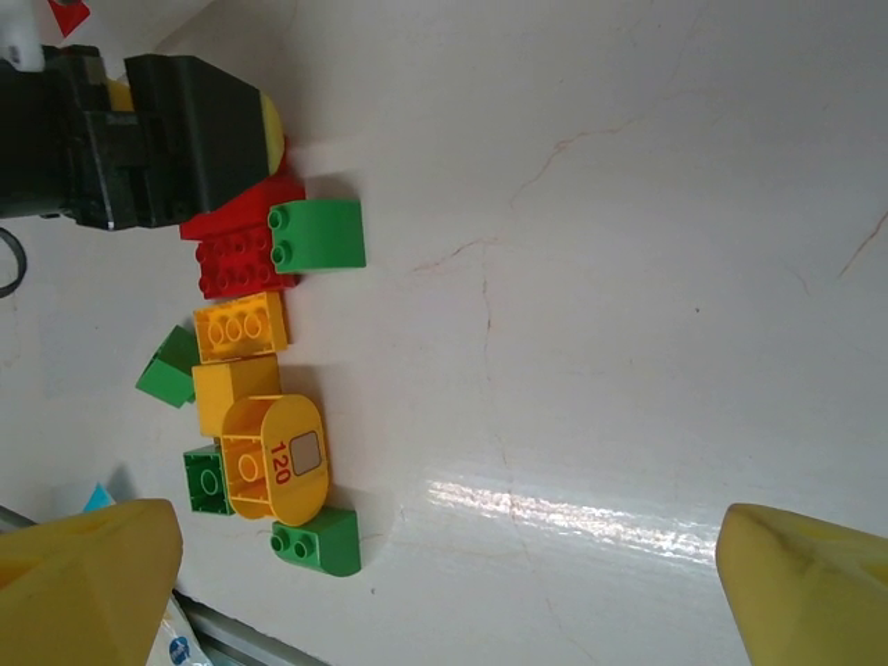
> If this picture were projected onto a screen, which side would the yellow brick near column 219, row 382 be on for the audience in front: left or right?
left
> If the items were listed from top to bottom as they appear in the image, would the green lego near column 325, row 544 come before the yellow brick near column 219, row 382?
no
